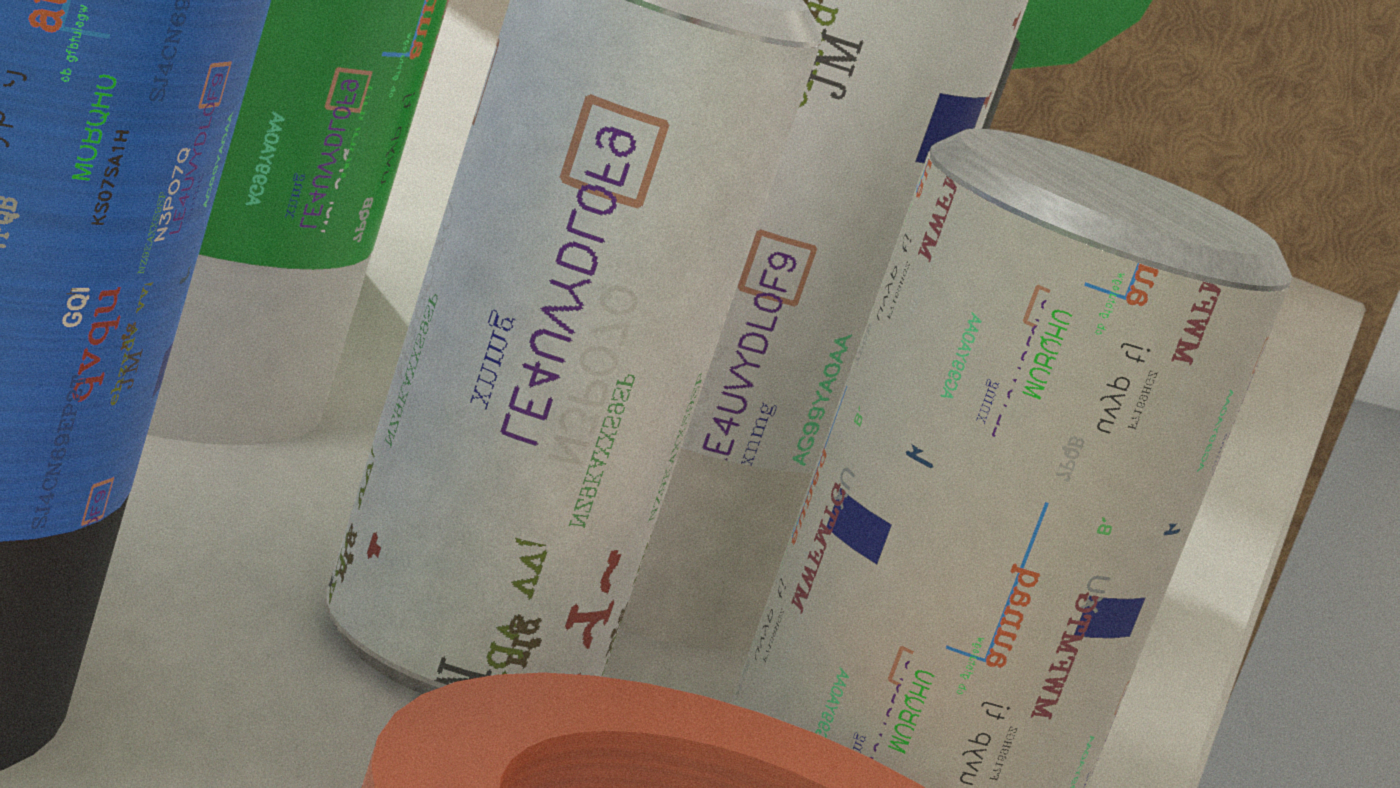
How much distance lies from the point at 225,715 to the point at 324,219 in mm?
141

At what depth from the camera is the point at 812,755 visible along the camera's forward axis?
45.5cm

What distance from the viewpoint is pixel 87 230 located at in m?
0.378

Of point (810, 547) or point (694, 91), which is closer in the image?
point (694, 91)

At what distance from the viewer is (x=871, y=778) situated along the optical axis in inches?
17.86

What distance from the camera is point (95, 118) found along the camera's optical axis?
0.371 metres

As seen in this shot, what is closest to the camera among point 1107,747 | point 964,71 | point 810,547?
point 810,547

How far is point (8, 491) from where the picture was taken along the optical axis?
0.387 meters

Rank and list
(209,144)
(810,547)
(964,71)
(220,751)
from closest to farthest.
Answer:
(209,144) → (220,751) → (810,547) → (964,71)

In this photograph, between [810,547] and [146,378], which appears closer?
[146,378]

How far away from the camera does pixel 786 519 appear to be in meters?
0.548

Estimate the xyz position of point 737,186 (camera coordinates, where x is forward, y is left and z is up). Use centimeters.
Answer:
(46.5, -0.6, 3.5)

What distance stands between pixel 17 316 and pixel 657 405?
0.431 ft

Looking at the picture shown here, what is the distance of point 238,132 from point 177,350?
4.7 centimetres

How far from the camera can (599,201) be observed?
45.6 cm

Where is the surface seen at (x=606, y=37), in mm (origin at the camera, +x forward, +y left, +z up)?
(450, 15, 58)

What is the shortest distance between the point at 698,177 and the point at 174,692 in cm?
12.2

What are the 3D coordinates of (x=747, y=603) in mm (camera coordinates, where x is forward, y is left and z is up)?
(552, -10, -42)

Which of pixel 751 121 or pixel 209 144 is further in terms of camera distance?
pixel 751 121

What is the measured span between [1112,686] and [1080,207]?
0.288 feet

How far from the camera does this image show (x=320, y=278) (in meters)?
0.571

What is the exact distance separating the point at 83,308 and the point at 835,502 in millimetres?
147

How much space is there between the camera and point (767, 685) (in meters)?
0.487
